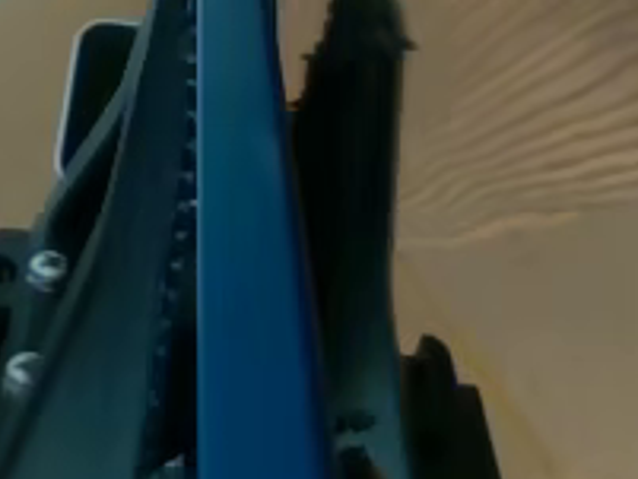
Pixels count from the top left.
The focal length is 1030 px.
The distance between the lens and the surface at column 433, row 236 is 0.712 m.
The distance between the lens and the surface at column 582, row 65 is 0.431 m.
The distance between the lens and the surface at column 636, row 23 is 0.385 m.
